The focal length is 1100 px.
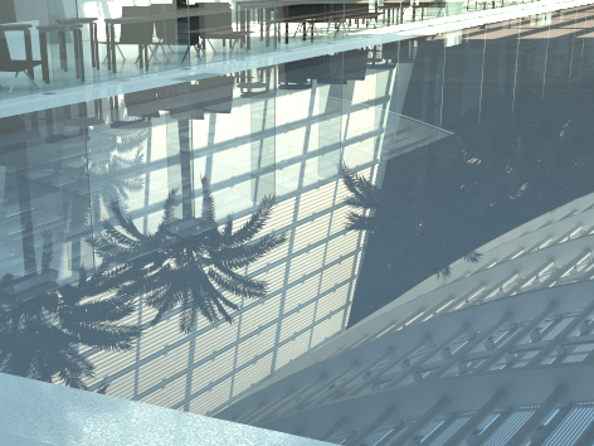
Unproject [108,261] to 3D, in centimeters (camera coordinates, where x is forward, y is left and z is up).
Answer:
(662, 112, -22)

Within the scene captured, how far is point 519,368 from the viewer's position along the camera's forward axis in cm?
478

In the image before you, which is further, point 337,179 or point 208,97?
point 208,97

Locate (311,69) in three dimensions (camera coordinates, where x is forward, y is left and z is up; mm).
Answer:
(18010, -188, 2292)

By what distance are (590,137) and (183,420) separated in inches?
296

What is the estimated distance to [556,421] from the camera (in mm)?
4206

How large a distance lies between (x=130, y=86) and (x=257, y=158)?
652 centimetres

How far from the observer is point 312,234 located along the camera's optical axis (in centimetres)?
723

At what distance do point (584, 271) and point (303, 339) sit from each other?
1925 mm

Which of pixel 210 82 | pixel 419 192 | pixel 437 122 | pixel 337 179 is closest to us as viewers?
pixel 419 192

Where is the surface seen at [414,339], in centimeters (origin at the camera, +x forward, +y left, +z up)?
(516, -54, -54)

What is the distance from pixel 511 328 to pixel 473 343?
0.30m

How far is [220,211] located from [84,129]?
15.3 ft

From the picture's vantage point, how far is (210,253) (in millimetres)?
6770

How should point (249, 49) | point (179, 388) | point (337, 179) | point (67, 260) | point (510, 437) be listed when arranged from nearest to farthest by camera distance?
point (510, 437), point (179, 388), point (67, 260), point (337, 179), point (249, 49)

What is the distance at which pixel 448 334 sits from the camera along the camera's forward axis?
17.2 feet

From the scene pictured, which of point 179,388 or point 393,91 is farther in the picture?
point 393,91

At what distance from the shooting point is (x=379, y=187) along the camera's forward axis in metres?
8.74

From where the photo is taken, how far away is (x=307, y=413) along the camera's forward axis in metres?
4.27

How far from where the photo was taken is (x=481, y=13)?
3054 cm

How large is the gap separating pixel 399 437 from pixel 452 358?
0.93m

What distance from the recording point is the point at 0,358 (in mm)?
4905

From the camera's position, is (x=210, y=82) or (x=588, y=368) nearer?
(x=588, y=368)
